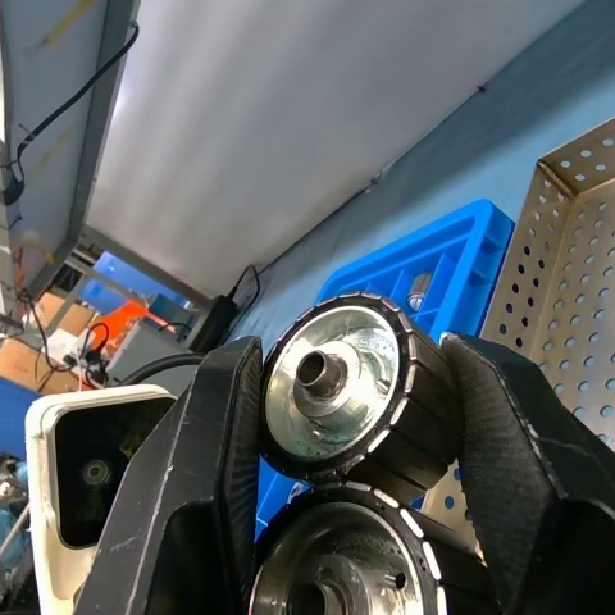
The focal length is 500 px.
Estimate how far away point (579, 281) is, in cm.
28.9
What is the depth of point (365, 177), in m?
0.779
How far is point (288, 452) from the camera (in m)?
0.085
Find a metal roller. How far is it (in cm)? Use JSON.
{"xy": [359, 406], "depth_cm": 8.3}
